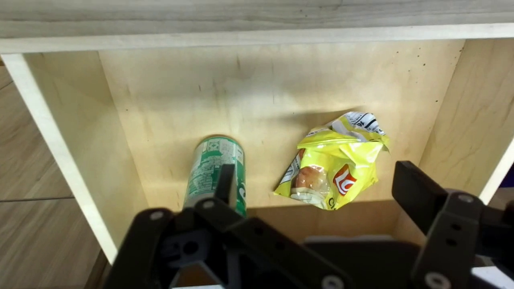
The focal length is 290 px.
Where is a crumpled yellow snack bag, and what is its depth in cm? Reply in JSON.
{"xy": [341, 164], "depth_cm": 27.8}
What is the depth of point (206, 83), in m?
0.287
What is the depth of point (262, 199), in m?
0.373
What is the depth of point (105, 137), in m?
0.294
